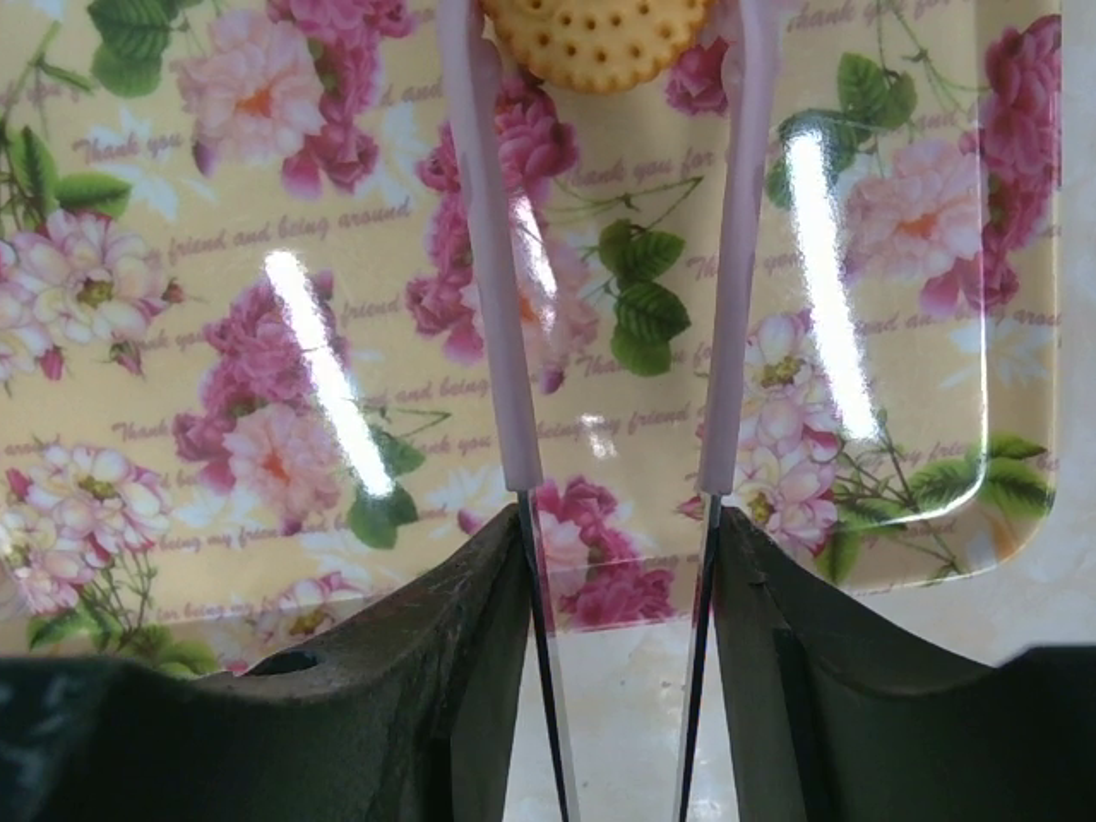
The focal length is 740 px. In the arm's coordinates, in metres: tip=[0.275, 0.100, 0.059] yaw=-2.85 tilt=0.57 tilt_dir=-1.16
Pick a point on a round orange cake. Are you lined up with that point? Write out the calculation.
Round orange cake: pixel (596, 35)
Where the gripper would land: (640, 448)
Error right in the picture ≈ -0.008 m
Error up in the picture ≈ 0.092 m
Picture right, in the arm's axes = (cos(yaw), sin(yaw)) = (cos(-2.85), sin(-2.85)) = (-0.958, -0.287)
Picture up, in the arm's axes = (-sin(yaw), cos(yaw)) = (0.287, -0.958)
Move = error right × picture right + error up × picture up = -0.008 × (-0.958, -0.287) + 0.092 × (0.287, -0.958) = (0.034, -0.086) m
Goal = tip + move = (0.275, 0.100) + (0.034, -0.086) = (0.309, 0.014) m
Length of the move = √(0.034² + (-0.086)²) = 0.092 m
Lined up (within 0.02 m)? 0.092 ≥ 0.02, so no
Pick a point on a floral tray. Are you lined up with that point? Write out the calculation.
Floral tray: pixel (178, 343)
Where the gripper would land: (640, 448)
Error right in the picture ≈ -0.115 m
Error up in the picture ≈ 0.025 m
Picture right, in the arm's axes = (cos(yaw), sin(yaw)) = (cos(-2.85), sin(-2.85)) = (-0.958, -0.287)
Picture up, in the arm's axes = (-sin(yaw), cos(yaw)) = (0.287, -0.958)
Move = error right × picture right + error up × picture up = -0.115 × (-0.958, -0.287) + 0.025 × (0.287, -0.958) = (0.117, 0.009) m
Goal = tip + move = (0.275, 0.100) + (0.117, 0.009) = (0.392, 0.109) m
Length of the move = √(0.117² + 0.009²) = 0.117 m
Lined up (within 0.02 m)? 0.117 ≥ 0.02, so no
